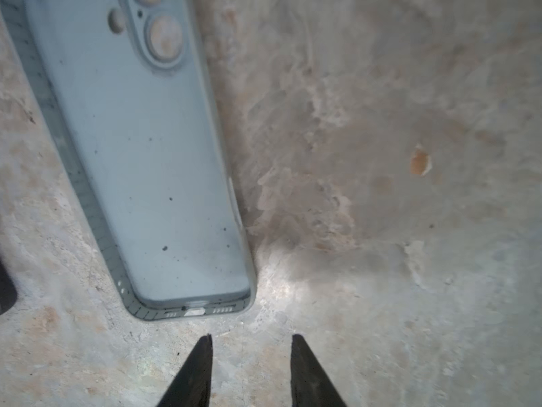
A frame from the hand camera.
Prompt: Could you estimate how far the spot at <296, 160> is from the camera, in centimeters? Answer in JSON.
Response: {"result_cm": 10.3}

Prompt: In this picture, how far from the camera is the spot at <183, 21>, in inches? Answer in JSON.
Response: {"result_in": 3.6}

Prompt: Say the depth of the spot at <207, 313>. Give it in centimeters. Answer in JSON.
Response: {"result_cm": 12.4}

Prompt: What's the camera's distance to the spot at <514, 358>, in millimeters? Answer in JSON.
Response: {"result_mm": 124}

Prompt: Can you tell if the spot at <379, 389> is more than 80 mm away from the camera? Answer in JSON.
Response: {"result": true}

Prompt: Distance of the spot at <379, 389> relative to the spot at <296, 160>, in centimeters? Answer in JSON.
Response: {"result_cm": 13.2}

